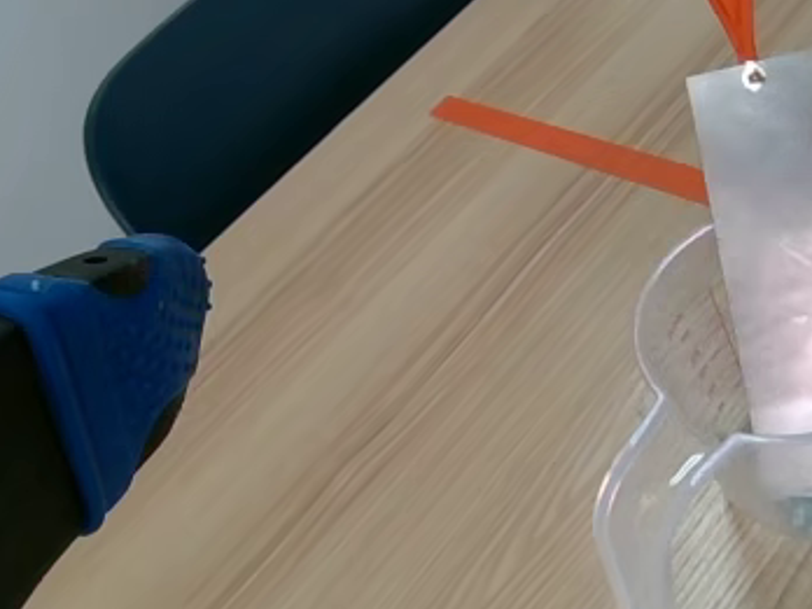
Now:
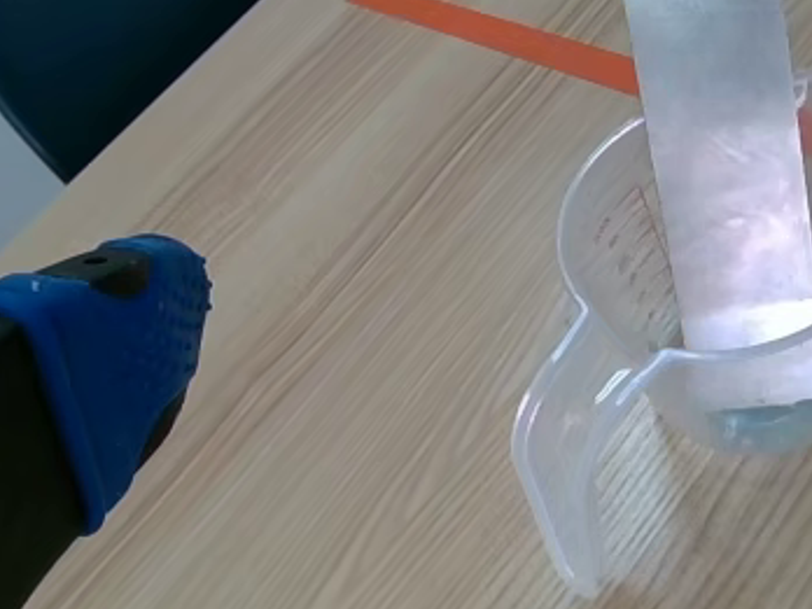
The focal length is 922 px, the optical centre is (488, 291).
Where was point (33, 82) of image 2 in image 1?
[143, 188]
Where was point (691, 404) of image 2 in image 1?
[761, 491]
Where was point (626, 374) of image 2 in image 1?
[699, 458]
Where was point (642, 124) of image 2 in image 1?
[712, 230]
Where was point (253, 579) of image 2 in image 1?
out of view
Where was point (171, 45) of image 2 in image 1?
[267, 155]
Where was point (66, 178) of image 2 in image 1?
hidden
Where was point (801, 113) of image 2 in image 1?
out of view
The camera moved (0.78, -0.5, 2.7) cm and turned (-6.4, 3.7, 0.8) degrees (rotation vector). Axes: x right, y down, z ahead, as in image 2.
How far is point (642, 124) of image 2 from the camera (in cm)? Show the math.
Same point in image 1: (712, 230)
Lens distortion: small
With the camera's turn undone = (712, 230) rotated by (6.4, -3.7, -0.8) degrees = (651, 124)
Disparity in x = 651 - 642 = 9 px, too small to triangulate
Estimated depth ≈ 27.9 cm
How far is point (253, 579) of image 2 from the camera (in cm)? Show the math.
Same point in image 1: out of view, so can't triangulate
Estimated depth ≈ 33.2 cm
